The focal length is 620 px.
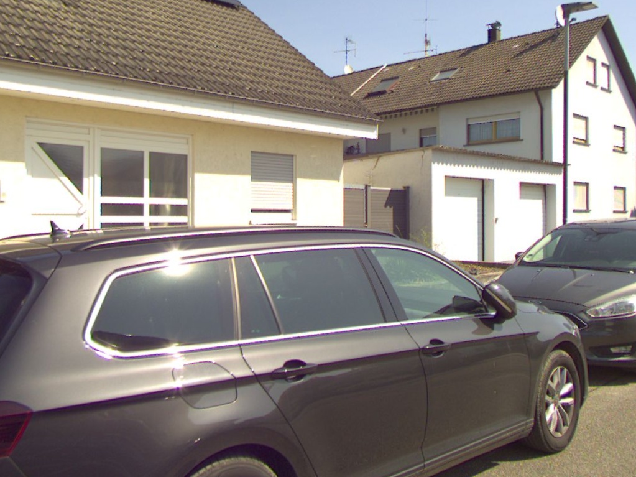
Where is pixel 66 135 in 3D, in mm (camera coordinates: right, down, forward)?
(-3592, -1414, 8440)

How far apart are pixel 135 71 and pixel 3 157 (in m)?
2.13

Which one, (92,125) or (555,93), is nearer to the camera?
(92,125)

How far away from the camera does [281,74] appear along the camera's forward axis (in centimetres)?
1177

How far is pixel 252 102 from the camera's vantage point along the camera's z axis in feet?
33.0

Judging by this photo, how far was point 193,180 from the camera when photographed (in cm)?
1004

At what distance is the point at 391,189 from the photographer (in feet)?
46.9

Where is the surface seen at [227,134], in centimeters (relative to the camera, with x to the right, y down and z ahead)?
(-157, -173, 1053)

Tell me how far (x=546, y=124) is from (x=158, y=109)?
20.5 m

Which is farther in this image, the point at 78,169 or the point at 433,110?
the point at 433,110

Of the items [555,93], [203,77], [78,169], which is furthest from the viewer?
[555,93]

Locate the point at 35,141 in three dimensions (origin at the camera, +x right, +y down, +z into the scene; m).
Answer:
(-3.92, -1.29, 8.13)

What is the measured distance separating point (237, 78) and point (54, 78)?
11.3 feet

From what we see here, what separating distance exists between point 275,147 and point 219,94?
6.86ft

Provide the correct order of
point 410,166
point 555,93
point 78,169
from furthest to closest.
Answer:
point 555,93 → point 410,166 → point 78,169

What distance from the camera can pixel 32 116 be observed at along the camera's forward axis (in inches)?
316

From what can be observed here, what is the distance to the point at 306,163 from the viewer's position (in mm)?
11977

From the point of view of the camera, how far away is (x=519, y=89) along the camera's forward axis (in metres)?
25.9

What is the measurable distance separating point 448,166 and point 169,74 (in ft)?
25.6

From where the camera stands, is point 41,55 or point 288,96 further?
point 288,96

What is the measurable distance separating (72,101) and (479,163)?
34.4ft

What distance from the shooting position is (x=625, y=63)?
1224 inches

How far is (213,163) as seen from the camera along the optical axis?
10316 millimetres
